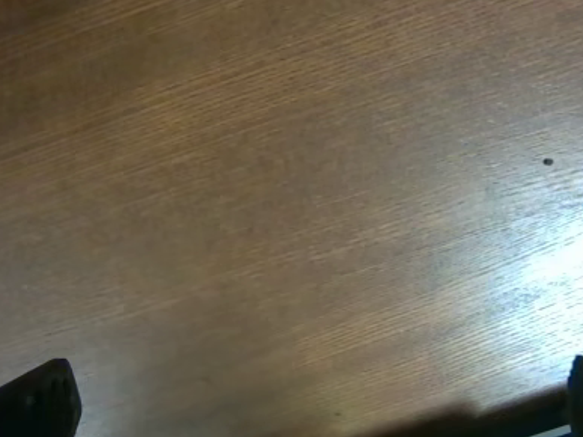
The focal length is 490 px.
How far does the spot at pixel <415, 187> sit from the spot at pixel <155, 15>?
(A) 6.4 in (B) 13.8 in
Answer: A
The spot at pixel <390, 11> is how far from the camera?
(A) 17.4 in (B) 3.0 in (C) 5.3 in (D) 9.6 in
Answer: D
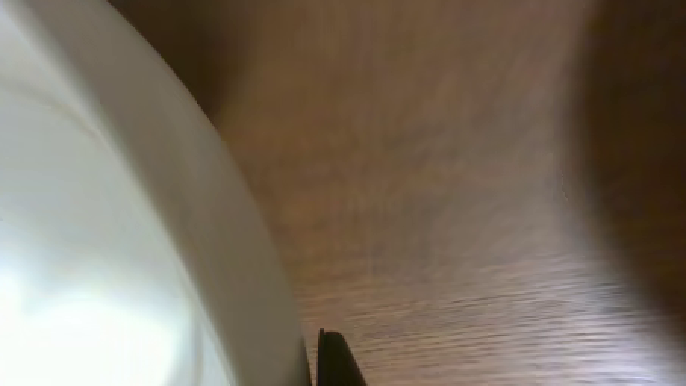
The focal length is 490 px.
How far does the spot at pixel <632, 332> sit from the spot at pixel <403, 306>?
(A) 1.4 in (B) 2.9 in
Answer: B
The spot at pixel <291, 270> is how far from the camera?
(A) 7.0 in (B) 14.4 in
Answer: A
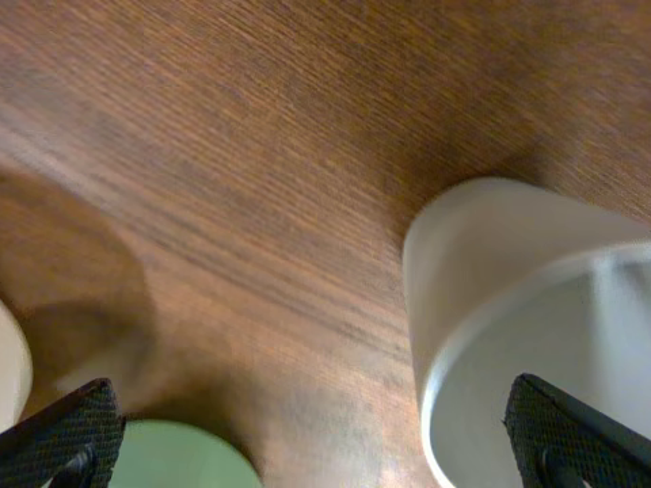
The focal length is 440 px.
How far does the spot at pixel <53, 122> sit from the spot at pixel <110, 141>?
Answer: 0.8 in.
The spot at pixel <187, 239> is how far from the camera?
(A) 25.7 in (B) 13.0 in (C) 6.6 in (D) 3.3 in
Answer: C
